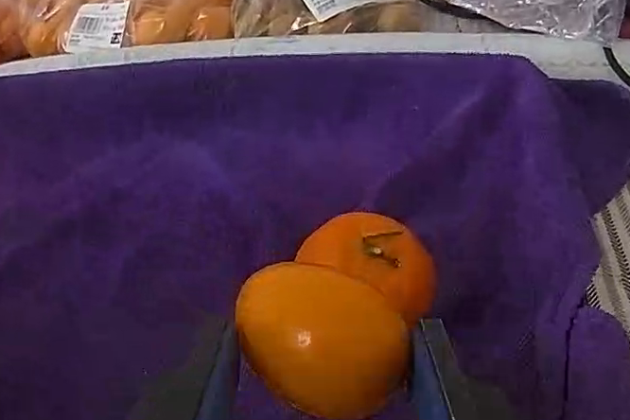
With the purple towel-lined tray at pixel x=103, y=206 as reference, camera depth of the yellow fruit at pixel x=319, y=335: closer.
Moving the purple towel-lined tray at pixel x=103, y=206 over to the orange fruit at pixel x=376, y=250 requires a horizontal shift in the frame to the right.
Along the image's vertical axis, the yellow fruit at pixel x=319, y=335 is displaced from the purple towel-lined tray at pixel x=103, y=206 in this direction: down.
